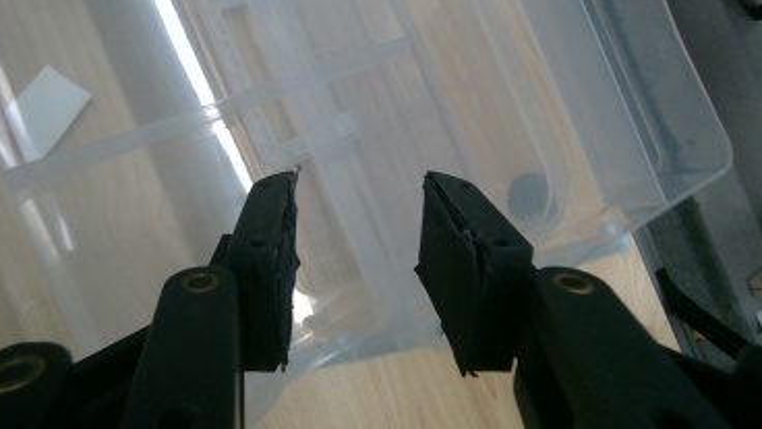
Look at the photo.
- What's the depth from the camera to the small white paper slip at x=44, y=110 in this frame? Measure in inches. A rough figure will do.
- 10 in
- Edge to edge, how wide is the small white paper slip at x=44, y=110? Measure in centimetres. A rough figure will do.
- 3 cm
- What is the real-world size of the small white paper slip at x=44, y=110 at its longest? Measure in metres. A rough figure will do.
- 0.05 m
